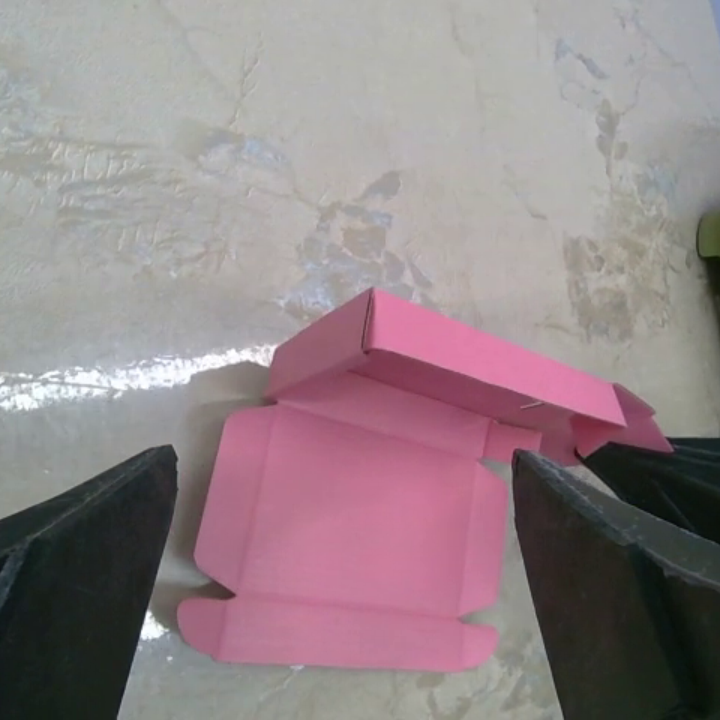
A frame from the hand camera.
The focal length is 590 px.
Give the straight-line distance between the pink thin-card paper box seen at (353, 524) and the tool tip.
(A) 0.119 meters
(B) 0.213 meters
(C) 0.381 meters
Answer: A
